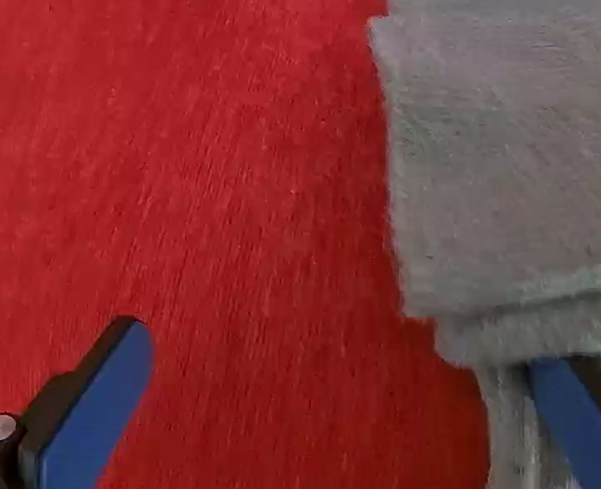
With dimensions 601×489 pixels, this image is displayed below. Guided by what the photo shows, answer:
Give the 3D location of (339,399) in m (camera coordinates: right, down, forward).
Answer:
(0.010, 0.041, 0.131)

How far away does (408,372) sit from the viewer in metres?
0.131

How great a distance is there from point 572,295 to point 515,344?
0.016 m

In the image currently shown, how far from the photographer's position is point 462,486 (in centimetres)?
12.1

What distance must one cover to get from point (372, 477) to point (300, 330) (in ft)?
0.146

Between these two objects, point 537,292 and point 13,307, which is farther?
point 13,307

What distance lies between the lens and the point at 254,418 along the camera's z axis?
0.433 feet

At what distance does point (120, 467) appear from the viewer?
0.131m

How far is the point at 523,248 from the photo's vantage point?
0.102 metres

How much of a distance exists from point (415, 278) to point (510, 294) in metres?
0.021

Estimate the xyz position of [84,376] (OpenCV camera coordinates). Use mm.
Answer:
(-43, 27, 93)

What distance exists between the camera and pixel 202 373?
0.447ft

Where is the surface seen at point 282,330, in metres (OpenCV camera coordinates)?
(-0.005, 0.023, 0.137)

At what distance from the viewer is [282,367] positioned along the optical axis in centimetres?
13.5

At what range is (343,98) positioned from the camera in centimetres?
15.0

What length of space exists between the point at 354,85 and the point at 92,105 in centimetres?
8.8

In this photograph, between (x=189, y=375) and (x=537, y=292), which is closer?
(x=537, y=292)

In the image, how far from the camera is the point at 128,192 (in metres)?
0.150

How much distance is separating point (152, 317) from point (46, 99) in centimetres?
8.7

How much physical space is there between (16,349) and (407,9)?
163 mm
